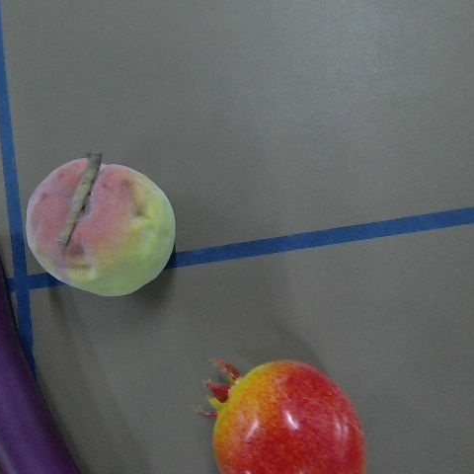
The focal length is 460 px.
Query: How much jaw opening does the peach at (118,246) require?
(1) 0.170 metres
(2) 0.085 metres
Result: (2)
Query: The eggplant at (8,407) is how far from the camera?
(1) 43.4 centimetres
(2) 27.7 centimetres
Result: (2)
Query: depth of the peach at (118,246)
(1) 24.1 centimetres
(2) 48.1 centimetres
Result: (1)
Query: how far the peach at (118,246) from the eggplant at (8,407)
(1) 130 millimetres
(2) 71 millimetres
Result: (1)
